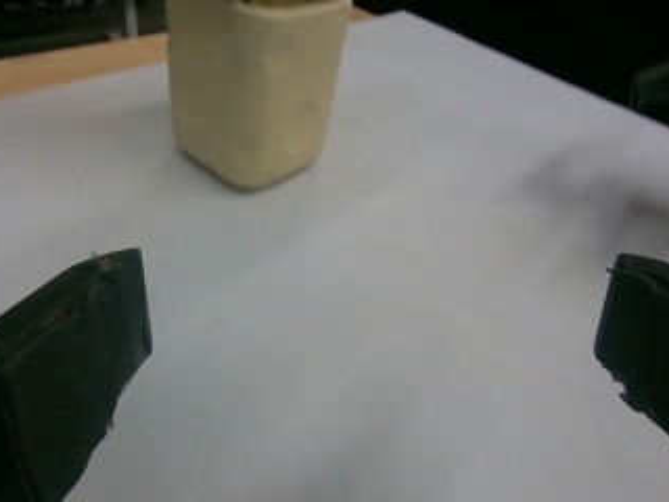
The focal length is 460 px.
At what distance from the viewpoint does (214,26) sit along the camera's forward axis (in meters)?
0.224

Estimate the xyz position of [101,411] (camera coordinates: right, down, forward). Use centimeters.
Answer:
(-3.8, 2.6, 7.4)

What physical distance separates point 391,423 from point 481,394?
0.165ft

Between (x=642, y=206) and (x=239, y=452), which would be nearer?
(x=239, y=452)

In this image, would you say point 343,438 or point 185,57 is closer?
point 343,438

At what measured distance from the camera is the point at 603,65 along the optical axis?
991 millimetres

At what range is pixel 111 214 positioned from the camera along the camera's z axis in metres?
0.253

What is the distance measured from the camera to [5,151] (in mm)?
272

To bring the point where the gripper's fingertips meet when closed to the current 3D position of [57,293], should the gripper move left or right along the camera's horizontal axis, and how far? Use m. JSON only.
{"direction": "left", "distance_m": 0.051}

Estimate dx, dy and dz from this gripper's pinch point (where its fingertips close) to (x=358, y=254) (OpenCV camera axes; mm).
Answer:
(6, -6, 156)

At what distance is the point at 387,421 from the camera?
19.8cm

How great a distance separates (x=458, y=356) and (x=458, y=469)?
5.7cm

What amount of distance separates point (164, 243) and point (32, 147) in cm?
11.9

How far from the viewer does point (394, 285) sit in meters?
0.256

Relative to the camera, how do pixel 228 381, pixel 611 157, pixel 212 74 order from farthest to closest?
pixel 611 157, pixel 212 74, pixel 228 381

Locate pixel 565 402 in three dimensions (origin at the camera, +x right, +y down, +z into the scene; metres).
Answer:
(0.114, 0.075, 0.223)

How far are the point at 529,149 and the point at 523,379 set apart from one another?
255mm

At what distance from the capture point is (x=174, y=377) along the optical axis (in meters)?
0.192

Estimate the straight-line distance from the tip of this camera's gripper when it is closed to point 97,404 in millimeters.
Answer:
65

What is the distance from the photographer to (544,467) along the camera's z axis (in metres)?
0.197

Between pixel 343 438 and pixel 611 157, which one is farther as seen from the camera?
pixel 611 157

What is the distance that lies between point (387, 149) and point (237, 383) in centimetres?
23.3

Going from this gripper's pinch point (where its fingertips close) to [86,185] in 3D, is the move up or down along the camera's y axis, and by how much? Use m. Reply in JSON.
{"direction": "up", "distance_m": 0.046}

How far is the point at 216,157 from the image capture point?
0.277m

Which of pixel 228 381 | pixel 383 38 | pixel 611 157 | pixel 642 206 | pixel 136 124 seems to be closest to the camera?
pixel 228 381

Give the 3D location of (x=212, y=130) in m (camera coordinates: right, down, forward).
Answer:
(-0.072, -0.071, 0.266)

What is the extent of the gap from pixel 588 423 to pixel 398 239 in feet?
0.459
